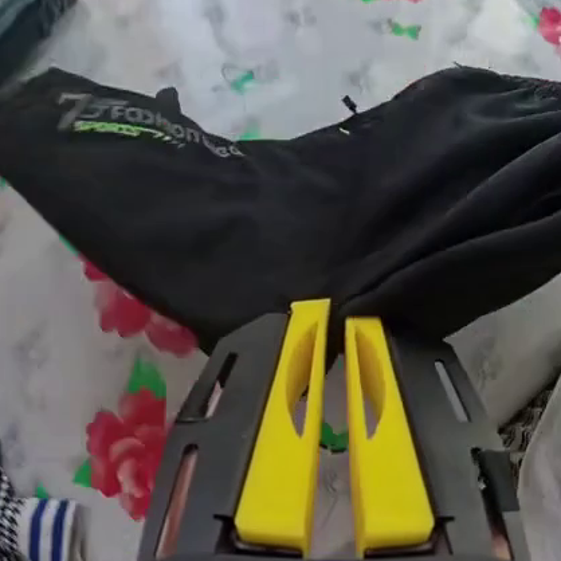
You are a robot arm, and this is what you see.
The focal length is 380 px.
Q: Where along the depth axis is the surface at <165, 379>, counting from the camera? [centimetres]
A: Approximately 31.0 cm
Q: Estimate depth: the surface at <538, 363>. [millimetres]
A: Approximately 310 mm
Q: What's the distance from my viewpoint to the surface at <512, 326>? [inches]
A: Approximately 12.3 in
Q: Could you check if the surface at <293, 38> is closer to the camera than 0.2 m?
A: No
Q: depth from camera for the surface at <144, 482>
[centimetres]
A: Approximately 29.2 cm
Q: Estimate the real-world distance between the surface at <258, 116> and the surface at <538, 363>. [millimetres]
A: Approximately 375 mm
